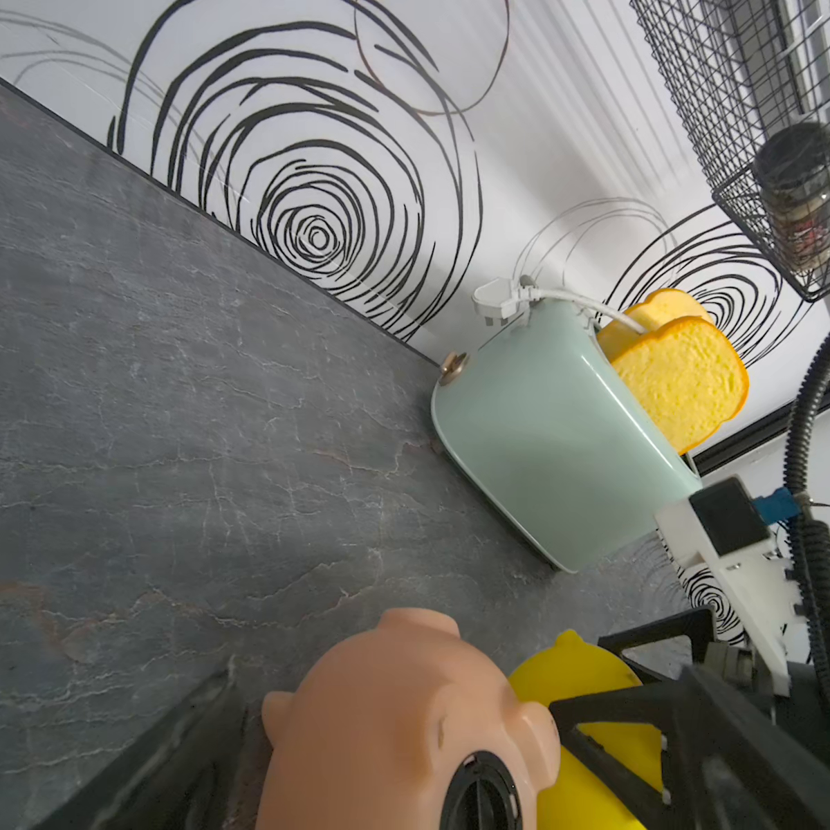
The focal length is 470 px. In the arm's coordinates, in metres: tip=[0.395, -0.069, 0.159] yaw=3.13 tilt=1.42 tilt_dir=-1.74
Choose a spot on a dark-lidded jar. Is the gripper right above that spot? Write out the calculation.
Dark-lidded jar: pixel (795, 194)
Going straight down, the gripper lands at: (140, 824)
Gap right in the picture: about 0.134 m
Gap up in the picture: about 0.264 m
Picture right, in the arm's axes = (cos(yaw), sin(yaw)) = (cos(3.13), sin(3.13)) = (-1.000, 0.012)
Picture up, in the arm's axes = (-sin(yaw), cos(yaw)) = (-0.012, -1.000)
Move = gap right * picture right + gap up * picture up = 0.134 * (-1.000, 0.012) + 0.264 * (-0.012, -1.000) = (-0.137, -0.262) m
Target = tip + move = (0.395, -0.069) + (-0.137, -0.262) = (0.258, -0.331) m
Length of the move = sqrt((-0.137)^2 + (-0.262)^2) = 0.296 m
Lined up (within 0.02 m)? 0.296 >= 0.02, so no
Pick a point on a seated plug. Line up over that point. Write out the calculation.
Seated plug: pixel (494, 302)
Going straight down, the gripper lands at: (140, 824)
Gap right in the picture: about 0.072 m
Gap up in the picture: about 0.305 m
Picture right, in the arm's axes = (cos(yaw), sin(yaw)) = (cos(3.13), sin(3.13)) = (-1.000, 0.012)
Picture up, in the arm's axes = (-sin(yaw), cos(yaw)) = (-0.012, -1.000)
Move = gap right * picture right + gap up * picture up = 0.072 * (-1.000, 0.012) + 0.305 * (-0.012, -1.000) = (-0.076, -0.304) m
Target = tip + move = (0.395, -0.069) + (-0.076, -0.304) = (0.319, -0.373) m
Length of the move = sqrt((-0.076)^2 + (-0.304)^2) = 0.313 m
Lined up to begin with (within 0.02 m)? 0.313 >= 0.02, so no
